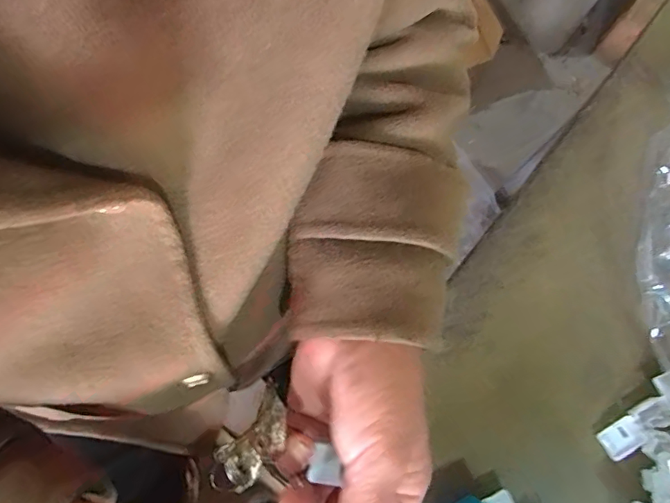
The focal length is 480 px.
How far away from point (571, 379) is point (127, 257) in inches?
12.31

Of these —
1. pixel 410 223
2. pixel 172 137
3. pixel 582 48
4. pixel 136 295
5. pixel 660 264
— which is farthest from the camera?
pixel 582 48

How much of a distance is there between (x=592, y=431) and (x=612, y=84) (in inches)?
11.40

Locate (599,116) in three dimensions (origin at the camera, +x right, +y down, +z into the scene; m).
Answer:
(0.218, -0.111, 0.402)

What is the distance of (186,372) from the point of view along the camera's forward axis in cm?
22.6

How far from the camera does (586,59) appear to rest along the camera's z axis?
122.2 centimetres

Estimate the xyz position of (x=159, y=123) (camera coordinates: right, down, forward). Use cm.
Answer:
(-6.6, -4.8, 17.6)

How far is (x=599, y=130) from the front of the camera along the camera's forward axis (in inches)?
15.77

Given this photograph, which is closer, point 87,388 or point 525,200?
point 87,388

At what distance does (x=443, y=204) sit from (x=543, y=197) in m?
0.179

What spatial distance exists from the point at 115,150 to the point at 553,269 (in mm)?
324

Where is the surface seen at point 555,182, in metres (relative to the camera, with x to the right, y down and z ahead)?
(0.175, -0.055, 0.388)

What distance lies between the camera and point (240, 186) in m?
0.195

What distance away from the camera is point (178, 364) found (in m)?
0.221

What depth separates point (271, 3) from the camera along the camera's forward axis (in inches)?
6.39

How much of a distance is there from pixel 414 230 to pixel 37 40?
170 millimetres

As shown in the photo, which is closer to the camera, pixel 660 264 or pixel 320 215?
pixel 320 215

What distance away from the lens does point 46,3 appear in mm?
115

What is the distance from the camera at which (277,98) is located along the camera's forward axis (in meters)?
0.178

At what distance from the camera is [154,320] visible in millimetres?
214

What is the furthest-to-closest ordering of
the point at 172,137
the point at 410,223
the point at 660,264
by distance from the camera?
the point at 660,264
the point at 410,223
the point at 172,137

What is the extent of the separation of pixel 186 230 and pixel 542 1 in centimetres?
116.5

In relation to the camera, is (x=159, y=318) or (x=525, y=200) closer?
(x=159, y=318)
